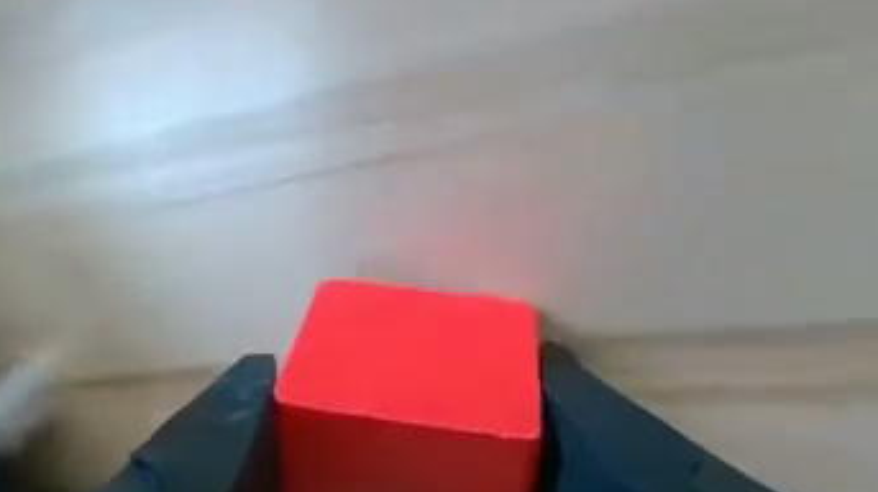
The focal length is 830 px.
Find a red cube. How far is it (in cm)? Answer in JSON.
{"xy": [408, 444], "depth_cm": 8.5}
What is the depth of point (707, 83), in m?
0.09
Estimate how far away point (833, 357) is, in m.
0.10
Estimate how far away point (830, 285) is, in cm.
9.5
